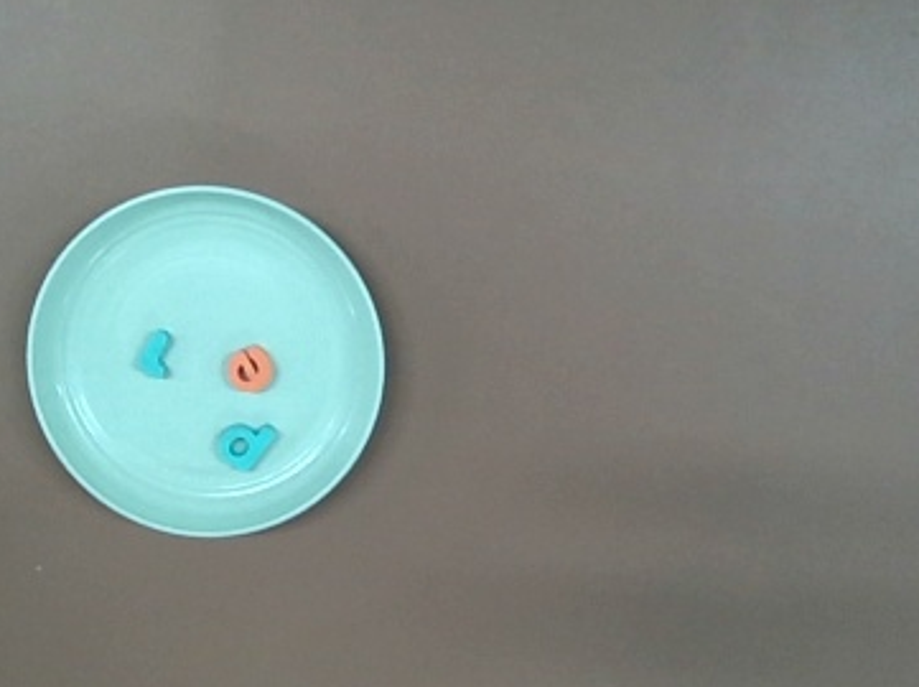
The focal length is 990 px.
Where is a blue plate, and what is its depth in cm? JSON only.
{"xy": [184, 278], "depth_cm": 55.8}
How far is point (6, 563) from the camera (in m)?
0.597
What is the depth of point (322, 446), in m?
0.573
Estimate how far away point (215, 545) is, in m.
0.594
